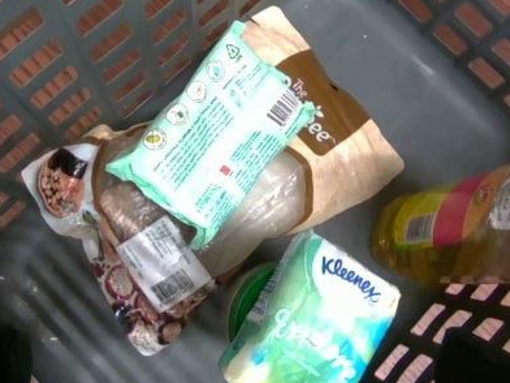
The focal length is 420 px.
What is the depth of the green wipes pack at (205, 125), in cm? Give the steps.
True span ≈ 6.5 cm
Opposite edges: (176, 99), (259, 174)
Span in the image = √((259 − 176)² + (174 − 99)²) = 112 px
Depth = focal length × true span ÷ span in the image = 420 × 6.5 ÷ 112 = 24.4 cm
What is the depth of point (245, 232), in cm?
26.8
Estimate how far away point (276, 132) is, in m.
0.264
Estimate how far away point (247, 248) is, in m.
0.271
